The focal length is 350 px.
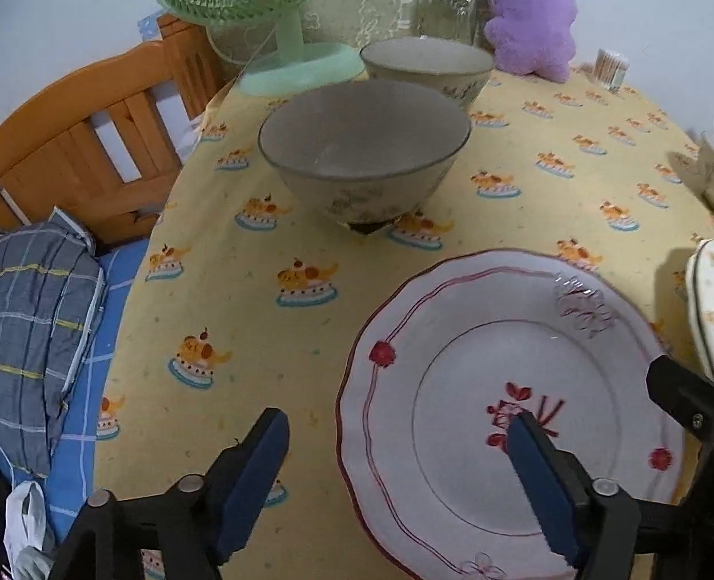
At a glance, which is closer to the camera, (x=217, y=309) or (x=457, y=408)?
(x=457, y=408)

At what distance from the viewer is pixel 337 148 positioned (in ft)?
0.767

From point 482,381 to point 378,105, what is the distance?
196mm

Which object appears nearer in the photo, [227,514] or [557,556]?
[227,514]

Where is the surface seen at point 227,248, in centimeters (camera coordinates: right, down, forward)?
(-9.2, -3.1, 23.6)

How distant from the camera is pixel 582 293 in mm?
163

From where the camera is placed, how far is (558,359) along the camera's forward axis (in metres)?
0.165

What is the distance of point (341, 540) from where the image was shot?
0.437 feet

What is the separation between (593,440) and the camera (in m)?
0.139

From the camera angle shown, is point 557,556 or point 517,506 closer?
point 557,556

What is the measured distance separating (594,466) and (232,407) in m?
0.195

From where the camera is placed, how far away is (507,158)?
27.6 cm

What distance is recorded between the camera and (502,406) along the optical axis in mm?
156

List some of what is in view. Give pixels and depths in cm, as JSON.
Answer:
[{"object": "red-trimmed plate", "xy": [470, 397], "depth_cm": 16.0}]

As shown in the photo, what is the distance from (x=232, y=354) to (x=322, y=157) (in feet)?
0.462

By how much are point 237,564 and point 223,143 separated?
1.140ft

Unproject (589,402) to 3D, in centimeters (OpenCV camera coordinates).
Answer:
(12.3, 5.8, 15.0)

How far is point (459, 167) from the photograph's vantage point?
269 mm
